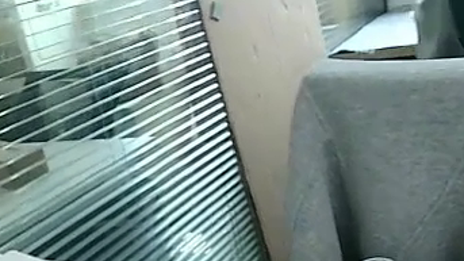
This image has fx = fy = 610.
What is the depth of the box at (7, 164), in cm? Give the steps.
Real size ≈ 6.9 cm
Endpoints: (5, 186), (10, 143)
Apparent size = √((10 − 5)² + (186 − 143)²) = 43 px
Distance from the camera = focal length × real size / apparent size = 610 × 6.9 / 43 = 97.9 cm
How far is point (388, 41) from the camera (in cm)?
172.1
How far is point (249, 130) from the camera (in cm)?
144.7
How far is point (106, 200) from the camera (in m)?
1.14
